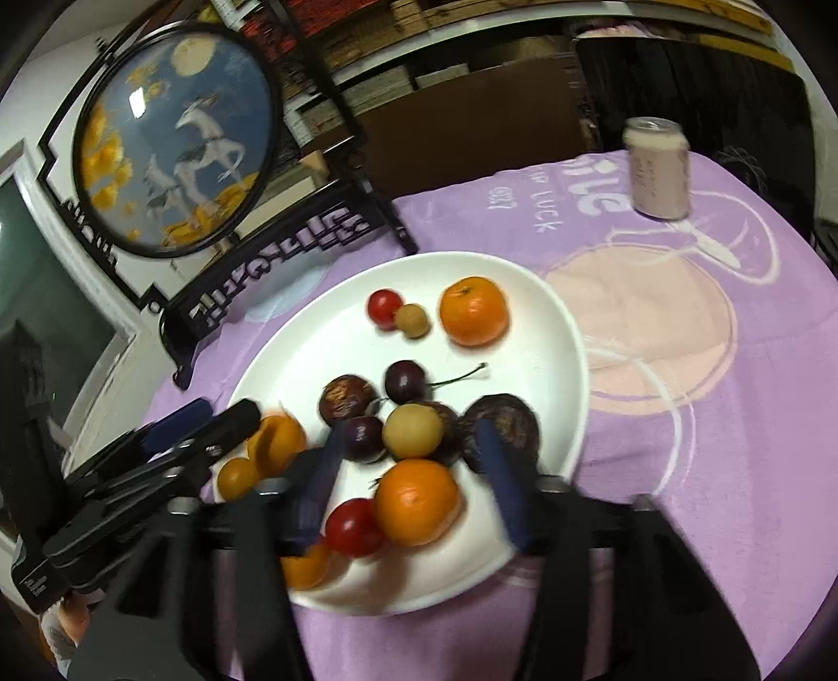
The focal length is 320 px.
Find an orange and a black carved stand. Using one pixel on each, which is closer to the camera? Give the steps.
Orange: pixel (472, 306), depth ~ 19.1 cm
Black carved stand: pixel (347, 209), depth ~ 37.2 cm
Comparison: 19.1 < 37.2
Closer to the camera: orange
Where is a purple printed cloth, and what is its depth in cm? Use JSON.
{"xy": [691, 388], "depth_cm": 12.8}
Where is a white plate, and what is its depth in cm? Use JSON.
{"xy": [537, 362], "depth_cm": 17.6}
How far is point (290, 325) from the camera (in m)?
0.277
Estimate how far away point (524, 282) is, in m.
0.195
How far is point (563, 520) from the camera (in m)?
0.065
